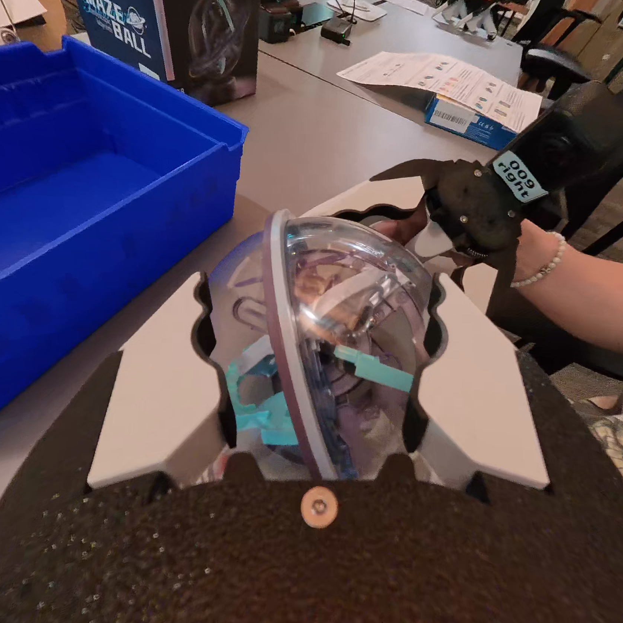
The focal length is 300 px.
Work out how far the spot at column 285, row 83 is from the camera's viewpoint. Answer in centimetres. Looks like 57 centimetres.
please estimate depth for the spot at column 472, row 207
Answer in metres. Close to 0.22 metres.
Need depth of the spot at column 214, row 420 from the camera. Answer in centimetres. Somewhere near 7 centimetres.
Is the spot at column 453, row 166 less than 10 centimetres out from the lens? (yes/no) No.
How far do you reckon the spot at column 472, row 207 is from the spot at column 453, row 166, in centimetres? That's roughly 4 centimetres.
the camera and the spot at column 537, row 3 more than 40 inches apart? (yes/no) Yes.
